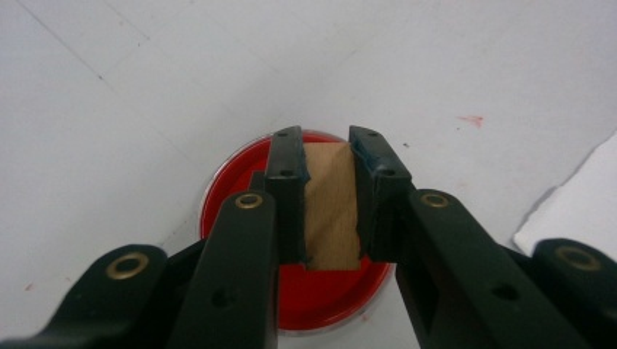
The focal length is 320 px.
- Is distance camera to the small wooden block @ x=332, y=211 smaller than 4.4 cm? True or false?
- false
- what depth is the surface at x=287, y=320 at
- roughly 11.4 cm
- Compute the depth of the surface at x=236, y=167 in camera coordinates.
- roughly 12.7 cm
